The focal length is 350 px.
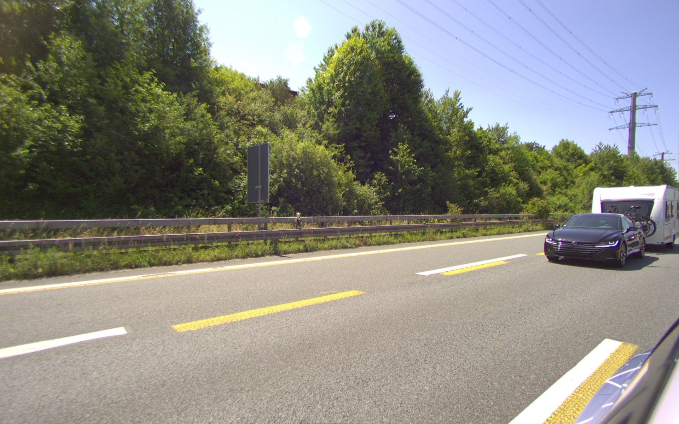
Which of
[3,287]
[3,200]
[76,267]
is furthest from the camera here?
[3,200]

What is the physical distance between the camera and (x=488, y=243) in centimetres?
1521

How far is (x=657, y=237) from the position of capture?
12966mm

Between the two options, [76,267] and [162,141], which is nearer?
[76,267]

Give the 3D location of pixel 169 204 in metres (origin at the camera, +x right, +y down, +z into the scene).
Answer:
(-6.72, -0.13, 14.22)

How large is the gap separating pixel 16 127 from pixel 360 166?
67.3 feet

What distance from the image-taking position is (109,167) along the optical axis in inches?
490

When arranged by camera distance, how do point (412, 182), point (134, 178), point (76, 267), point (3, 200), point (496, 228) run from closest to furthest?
point (76, 267)
point (3, 200)
point (134, 178)
point (496, 228)
point (412, 182)

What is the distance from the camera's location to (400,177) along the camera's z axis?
22791mm

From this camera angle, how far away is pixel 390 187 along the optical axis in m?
21.7

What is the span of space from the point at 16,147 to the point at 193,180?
5.60 metres

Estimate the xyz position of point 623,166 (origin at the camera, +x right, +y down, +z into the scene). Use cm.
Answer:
(5895, -821, 7170)

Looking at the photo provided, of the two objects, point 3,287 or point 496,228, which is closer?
point 3,287

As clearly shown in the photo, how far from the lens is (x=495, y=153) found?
3529cm

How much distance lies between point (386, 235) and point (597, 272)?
26.1ft

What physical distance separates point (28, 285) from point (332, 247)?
8.64 meters

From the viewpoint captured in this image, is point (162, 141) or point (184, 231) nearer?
point (184, 231)

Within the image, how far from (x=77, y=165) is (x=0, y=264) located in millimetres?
5535

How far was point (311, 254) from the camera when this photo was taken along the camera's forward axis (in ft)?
37.7

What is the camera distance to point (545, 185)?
3657cm

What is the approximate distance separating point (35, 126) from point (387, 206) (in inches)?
691

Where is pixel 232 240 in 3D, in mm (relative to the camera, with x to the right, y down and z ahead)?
(-3210, 976, 10989)

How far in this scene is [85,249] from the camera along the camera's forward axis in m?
8.47
